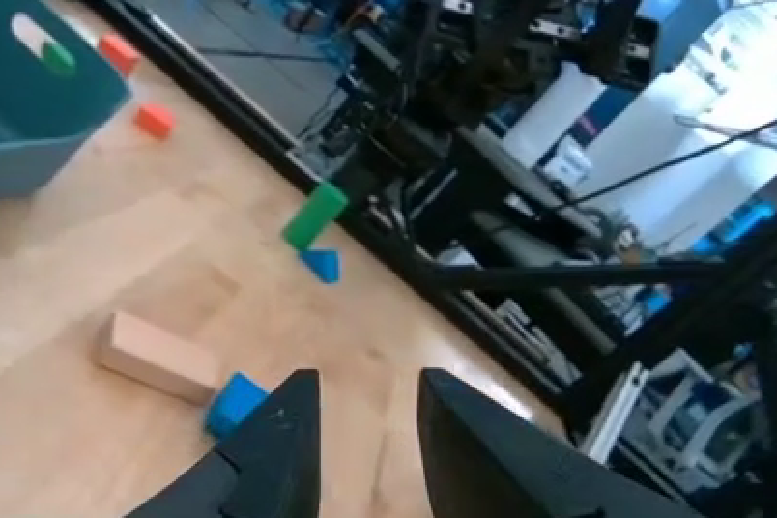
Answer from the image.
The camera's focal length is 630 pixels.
the green bar-shaped block at pixel (319, 213) z distance from camera = 56.2 cm
the tan wooden block at pixel (147, 354) aperture needed = 2.9 cm
longest side of the tan wooden block at pixel (147, 354) = 6.4 cm
